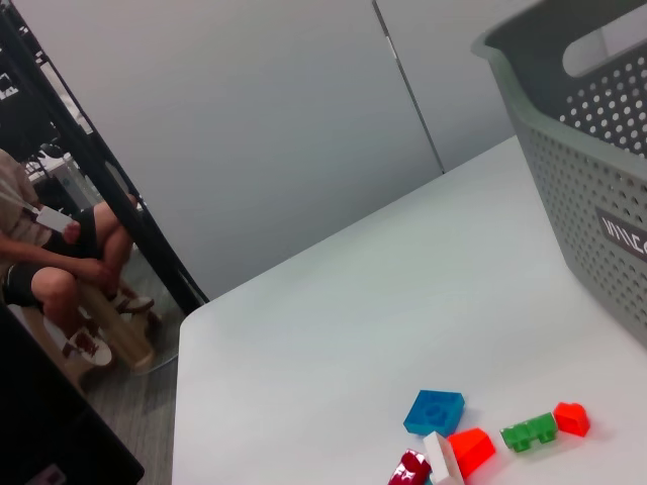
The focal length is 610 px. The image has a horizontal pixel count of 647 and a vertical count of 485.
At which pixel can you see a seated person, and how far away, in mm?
(60, 254), 2114 mm

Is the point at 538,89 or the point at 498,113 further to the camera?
the point at 498,113

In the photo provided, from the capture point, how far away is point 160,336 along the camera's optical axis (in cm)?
239.4

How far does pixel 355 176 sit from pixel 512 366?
447mm

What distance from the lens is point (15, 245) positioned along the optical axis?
2.022 metres

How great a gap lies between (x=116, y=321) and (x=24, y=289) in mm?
313

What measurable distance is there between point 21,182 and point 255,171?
1.622 m

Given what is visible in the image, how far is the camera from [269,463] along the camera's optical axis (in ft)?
1.463

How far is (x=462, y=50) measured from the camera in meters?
0.760

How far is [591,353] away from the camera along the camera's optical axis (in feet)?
1.301

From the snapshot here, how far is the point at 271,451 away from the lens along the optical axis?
45.7cm

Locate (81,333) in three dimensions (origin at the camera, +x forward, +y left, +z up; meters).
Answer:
(2.181, 0.876, -0.310)

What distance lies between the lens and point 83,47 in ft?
2.389

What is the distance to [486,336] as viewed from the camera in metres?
0.454

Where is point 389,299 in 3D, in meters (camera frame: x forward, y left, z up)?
(0.555, -0.055, -0.049)

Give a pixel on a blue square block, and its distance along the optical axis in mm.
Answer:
(436, 412), 400 mm

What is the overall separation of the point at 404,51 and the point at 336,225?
0.245m

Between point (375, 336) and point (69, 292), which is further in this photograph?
point (69, 292)

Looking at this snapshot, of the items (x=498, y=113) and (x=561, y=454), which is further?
(x=498, y=113)
